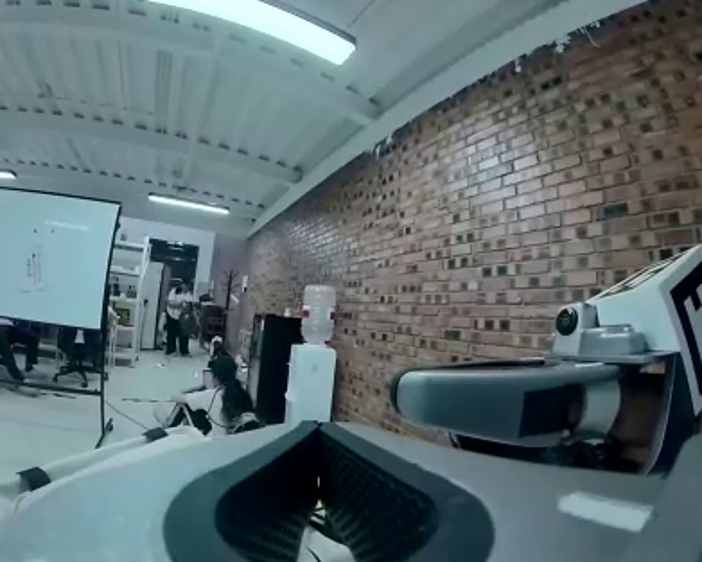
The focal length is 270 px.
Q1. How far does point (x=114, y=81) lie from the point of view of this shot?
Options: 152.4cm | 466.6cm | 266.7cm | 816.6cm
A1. 152.4cm

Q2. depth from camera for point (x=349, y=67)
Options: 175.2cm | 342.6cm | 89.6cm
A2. 175.2cm

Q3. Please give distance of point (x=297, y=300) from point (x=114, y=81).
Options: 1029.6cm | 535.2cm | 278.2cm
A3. 278.2cm

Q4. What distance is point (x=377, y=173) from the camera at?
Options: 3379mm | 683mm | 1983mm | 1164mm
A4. 1983mm

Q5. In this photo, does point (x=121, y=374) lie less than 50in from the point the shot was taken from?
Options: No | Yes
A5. No

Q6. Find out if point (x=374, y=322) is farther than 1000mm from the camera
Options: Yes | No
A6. Yes

